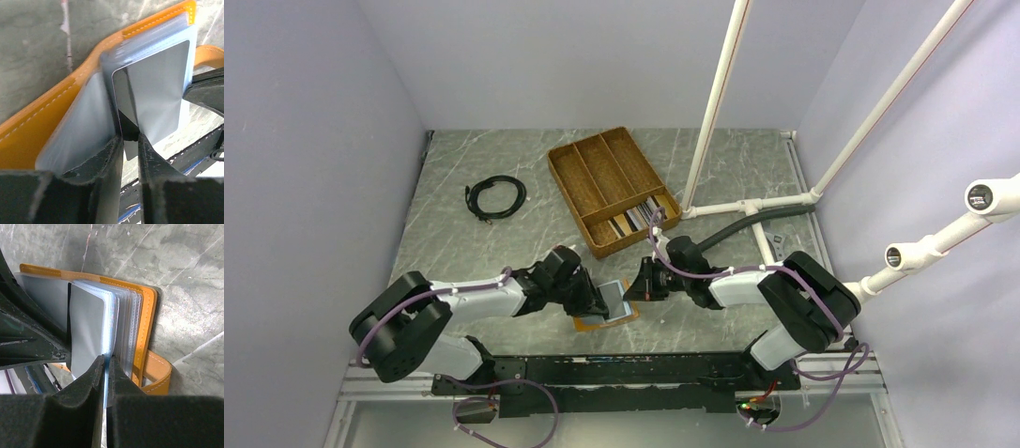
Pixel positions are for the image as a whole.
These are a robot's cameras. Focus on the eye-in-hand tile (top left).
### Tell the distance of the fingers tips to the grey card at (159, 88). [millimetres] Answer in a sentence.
It's 42 mm.

